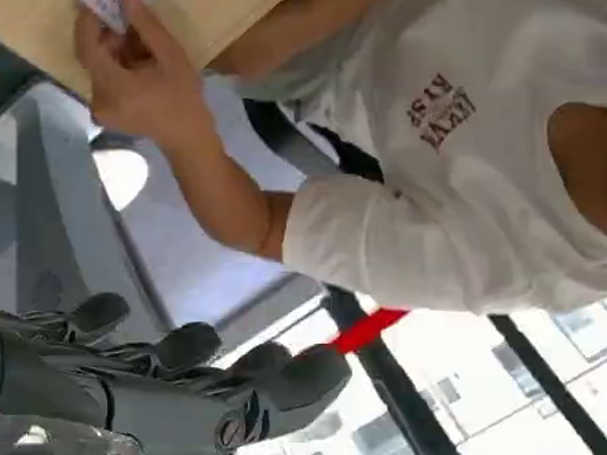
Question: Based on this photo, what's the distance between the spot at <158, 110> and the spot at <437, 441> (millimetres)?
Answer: 2776

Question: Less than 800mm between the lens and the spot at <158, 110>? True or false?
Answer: true

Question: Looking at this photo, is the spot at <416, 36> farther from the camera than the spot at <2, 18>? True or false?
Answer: true

